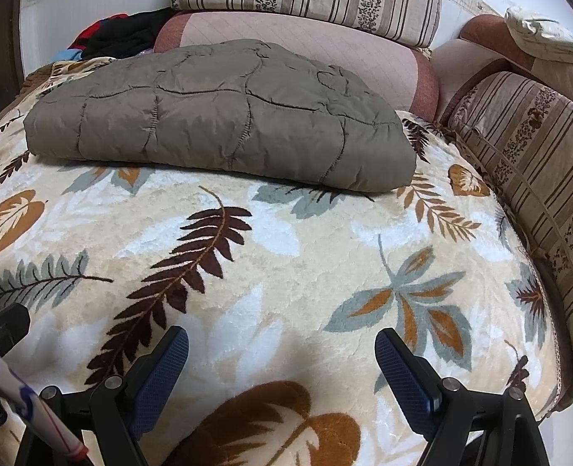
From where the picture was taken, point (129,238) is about 0.20 metres away.
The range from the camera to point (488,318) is 0.20 metres.
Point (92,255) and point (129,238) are 0.04 metres apart.
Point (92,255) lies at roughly 0.17 metres from the camera.
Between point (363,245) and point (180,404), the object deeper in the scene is point (363,245).
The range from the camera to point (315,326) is 0.18 metres.
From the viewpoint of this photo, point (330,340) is 0.17 metres away.
